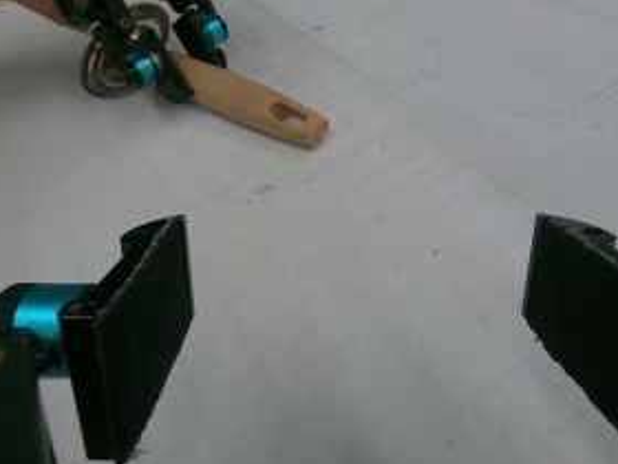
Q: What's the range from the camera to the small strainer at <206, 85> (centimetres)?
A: roughly 25.9 cm
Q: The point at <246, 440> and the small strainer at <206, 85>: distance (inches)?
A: roughly 7.3 in
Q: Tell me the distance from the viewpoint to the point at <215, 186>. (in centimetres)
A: roughly 23.0 cm
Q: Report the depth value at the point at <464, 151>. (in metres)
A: roughly 0.213 m
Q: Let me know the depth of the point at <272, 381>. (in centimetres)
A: roughly 16.1 cm
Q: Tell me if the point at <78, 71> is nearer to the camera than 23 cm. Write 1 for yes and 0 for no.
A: 0
